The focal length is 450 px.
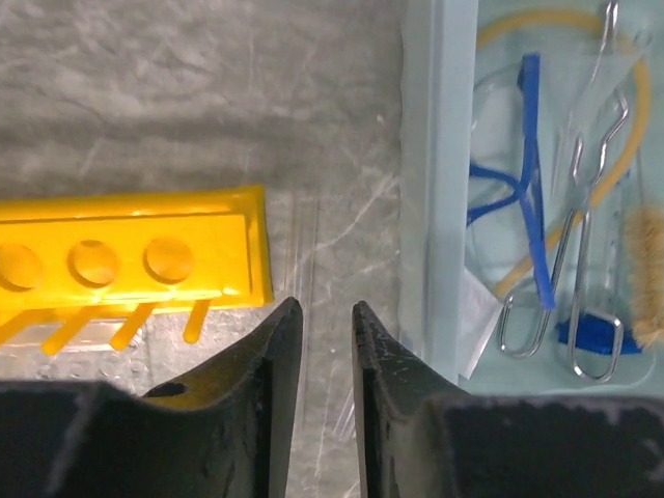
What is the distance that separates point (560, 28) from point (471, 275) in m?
0.17

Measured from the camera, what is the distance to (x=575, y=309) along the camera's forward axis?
318 millimetres

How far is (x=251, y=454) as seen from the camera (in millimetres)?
71

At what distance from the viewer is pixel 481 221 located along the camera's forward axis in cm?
30.5

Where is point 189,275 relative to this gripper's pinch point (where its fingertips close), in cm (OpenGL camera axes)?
(-6.2, 0.7, -5.2)

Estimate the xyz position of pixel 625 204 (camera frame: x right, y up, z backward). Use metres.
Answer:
(0.207, 0.031, -0.308)

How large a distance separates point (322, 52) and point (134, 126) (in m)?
0.12

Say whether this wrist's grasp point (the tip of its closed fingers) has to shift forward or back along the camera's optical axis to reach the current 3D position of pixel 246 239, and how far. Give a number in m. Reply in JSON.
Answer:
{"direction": "forward", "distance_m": 0.050}

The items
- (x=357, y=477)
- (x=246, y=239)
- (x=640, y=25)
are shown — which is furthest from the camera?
(x=357, y=477)

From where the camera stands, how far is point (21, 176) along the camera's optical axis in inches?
10.59

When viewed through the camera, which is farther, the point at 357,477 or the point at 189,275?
the point at 357,477

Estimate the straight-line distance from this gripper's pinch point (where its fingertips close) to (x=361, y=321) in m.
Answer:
0.03

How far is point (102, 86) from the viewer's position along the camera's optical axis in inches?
10.30

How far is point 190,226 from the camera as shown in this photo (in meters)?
0.20

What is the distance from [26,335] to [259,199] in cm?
17.6

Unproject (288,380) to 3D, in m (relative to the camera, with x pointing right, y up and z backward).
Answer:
(-0.011, -0.034, -0.116)

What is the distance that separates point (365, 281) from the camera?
30.7cm

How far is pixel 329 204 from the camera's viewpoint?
0.29 m

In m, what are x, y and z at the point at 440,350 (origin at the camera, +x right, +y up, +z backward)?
(0.040, -0.038, -0.166)

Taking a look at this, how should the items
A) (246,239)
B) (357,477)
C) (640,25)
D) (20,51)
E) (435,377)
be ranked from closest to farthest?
(435,377) < (246,239) < (20,51) < (640,25) < (357,477)

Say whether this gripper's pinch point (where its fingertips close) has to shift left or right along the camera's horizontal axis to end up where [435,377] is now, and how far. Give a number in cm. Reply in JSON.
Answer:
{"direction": "right", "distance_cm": 2.1}

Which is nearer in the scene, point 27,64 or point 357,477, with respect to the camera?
point 27,64

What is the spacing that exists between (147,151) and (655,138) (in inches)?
13.30

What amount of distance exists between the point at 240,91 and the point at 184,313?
14.7 centimetres

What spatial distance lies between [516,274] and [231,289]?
0.21 metres

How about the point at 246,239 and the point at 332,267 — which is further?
the point at 332,267

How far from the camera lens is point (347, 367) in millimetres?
322
